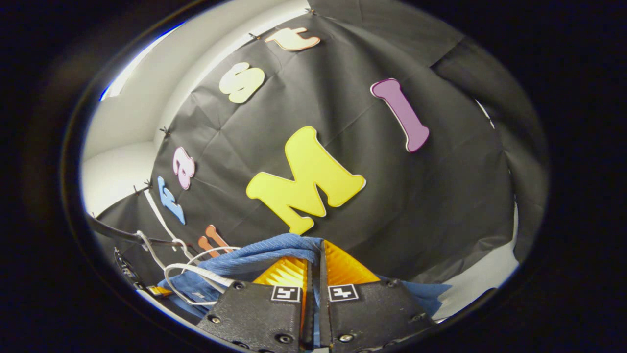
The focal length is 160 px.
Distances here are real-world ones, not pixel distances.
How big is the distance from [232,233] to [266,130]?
1.691ft

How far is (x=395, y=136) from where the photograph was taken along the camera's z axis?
1.400 ft

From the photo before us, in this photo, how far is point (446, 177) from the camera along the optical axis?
1.462 ft

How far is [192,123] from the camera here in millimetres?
552

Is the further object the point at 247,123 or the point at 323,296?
the point at 247,123

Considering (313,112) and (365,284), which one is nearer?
(365,284)

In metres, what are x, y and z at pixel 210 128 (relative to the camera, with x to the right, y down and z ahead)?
(-0.448, -0.253, 0.536)

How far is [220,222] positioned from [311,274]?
67.6 cm

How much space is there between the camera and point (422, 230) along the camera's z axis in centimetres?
51.2

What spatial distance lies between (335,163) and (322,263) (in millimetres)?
380

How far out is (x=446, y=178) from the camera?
1.464 feet

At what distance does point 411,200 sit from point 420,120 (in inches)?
12.60

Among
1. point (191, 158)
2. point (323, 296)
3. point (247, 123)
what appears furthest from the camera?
point (191, 158)

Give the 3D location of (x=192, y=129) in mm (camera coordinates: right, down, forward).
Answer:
(-594, -283, 554)

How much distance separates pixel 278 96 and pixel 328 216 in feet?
1.637

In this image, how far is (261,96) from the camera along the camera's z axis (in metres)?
0.477

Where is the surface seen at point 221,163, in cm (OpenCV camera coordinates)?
(-36.8, -7.5, 54.2)

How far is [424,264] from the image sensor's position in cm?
58.1

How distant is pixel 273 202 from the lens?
20.37 inches

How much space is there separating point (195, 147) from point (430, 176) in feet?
3.259

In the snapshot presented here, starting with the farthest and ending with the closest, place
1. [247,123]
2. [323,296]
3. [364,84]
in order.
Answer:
[247,123] > [364,84] > [323,296]

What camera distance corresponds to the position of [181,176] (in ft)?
1.957

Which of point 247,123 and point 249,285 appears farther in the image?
point 247,123
